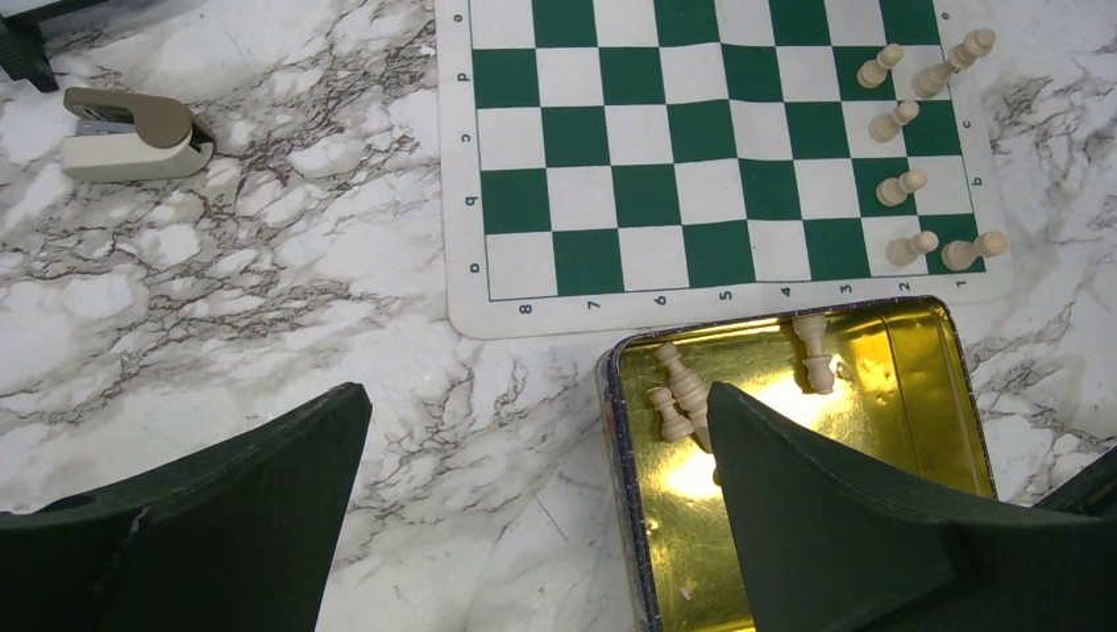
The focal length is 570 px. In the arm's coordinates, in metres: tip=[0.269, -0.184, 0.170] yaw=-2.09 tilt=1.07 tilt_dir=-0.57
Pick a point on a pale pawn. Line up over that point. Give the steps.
Pale pawn: pixel (909, 249)
Going straight down, the gripper lands at: (520, 416)
Error right in the picture ≈ 0.220 m
Error up in the picture ≈ 0.095 m
Picture right, in the arm's axes = (cos(yaw), sin(yaw)) = (cos(-2.09), sin(-2.09)) = (-0.496, -0.868)
Picture up, in the arm's axes = (-sin(yaw), cos(yaw)) = (0.868, -0.496)
Move = error right · picture right + error up · picture up = 0.220 · (-0.496, -0.868) + 0.095 · (0.868, -0.496) = (-0.027, -0.238) m
Target = tip + move = (0.269, -0.184) + (-0.027, -0.238) = (0.242, -0.422) m
Distance to move = √((-0.027)² + (-0.238)²) = 0.240 m
Lined up to begin with (within 0.02 m)? 0.240 ≥ 0.02, so no
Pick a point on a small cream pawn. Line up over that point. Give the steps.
Small cream pawn: pixel (897, 187)
Going straight down, the gripper lands at: (520, 416)
Error right in the picture ≈ 0.218 m
Error up in the picture ≈ 0.133 m
Picture right, in the arm's axes = (cos(yaw), sin(yaw)) = (cos(-2.09), sin(-2.09)) = (-0.496, -0.868)
Picture up, in the arm's axes = (-sin(yaw), cos(yaw)) = (0.868, -0.496)
Move = error right · picture right + error up · picture up = 0.218 · (-0.496, -0.868) + 0.133 · (0.868, -0.496) = (0.007, -0.255) m
Target = tip + move = (0.269, -0.184) + (0.007, -0.255) = (0.276, -0.439) m
Distance to move = √(0.007² + (-0.255)²) = 0.255 m
Lined up to begin with (within 0.02 m)? 0.255 ≥ 0.02, so no
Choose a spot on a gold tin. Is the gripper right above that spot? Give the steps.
Gold tin: pixel (897, 411)
Going straight down, the gripper lands at: (520, 416)
Error right in the picture ≈ 0.210 m
Error up in the picture ≈ 0.003 m
Picture right, in the arm's axes = (cos(yaw), sin(yaw)) = (cos(-2.09), sin(-2.09)) = (-0.496, -0.868)
Picture up, in the arm's axes = (-sin(yaw), cos(yaw)) = (0.868, -0.496)
Move = error right · picture right + error up · picture up = 0.210 · (-0.496, -0.868) + 0.003 · (0.868, -0.496) = (-0.102, -0.184) m
Target = tip + move = (0.269, -0.184) + (-0.102, -0.184) = (0.167, -0.368) m
Distance to move = √((-0.102)² + (-0.184)²) = 0.210 m
Lined up (within 0.02 m)? 0.210 ≥ 0.02, so no
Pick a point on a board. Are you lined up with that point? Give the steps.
Board: pixel (664, 163)
Going straight down, the gripper lands at: (520, 416)
Error right in the picture ≈ 0.080 m
Error up in the picture ≈ 0.144 m
Picture right, in the arm's axes = (cos(yaw), sin(yaw)) = (cos(-2.09), sin(-2.09)) = (-0.496, -0.868)
Picture up, in the arm's axes = (-sin(yaw), cos(yaw)) = (0.868, -0.496)
Move = error right · picture right + error up · picture up = 0.080 · (-0.496, -0.868) + 0.144 · (0.868, -0.496) = (0.085, -0.141) m
Target = tip + move = (0.269, -0.184) + (0.085, -0.141) = (0.354, -0.325) m
Distance to move = √(0.085² + (-0.141)²) = 0.165 m
Lined up (within 0.02 m)? 0.165 ≥ 0.02, so no
